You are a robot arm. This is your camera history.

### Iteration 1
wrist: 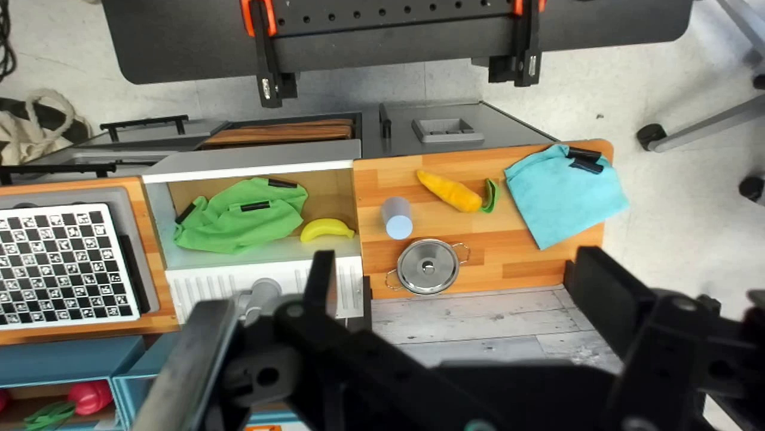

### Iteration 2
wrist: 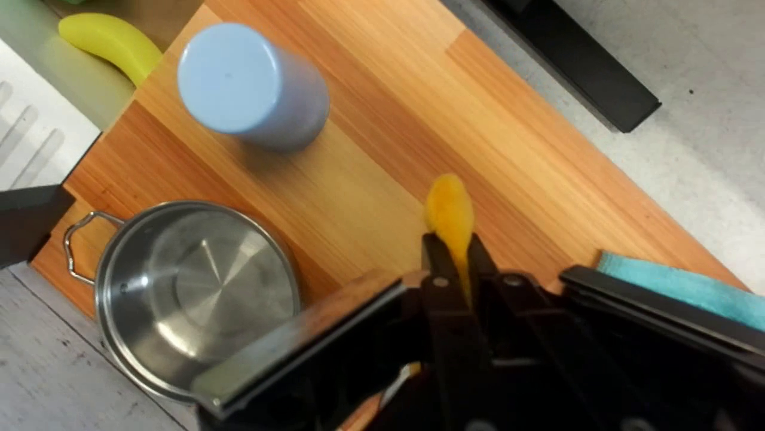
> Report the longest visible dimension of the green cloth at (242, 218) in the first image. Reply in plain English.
From one end to the other, the green cloth at (242, 218) in the first image is roughly 253mm.
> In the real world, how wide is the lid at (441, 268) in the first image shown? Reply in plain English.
The width across the lid at (441, 268) in the first image shown works out to 94mm.
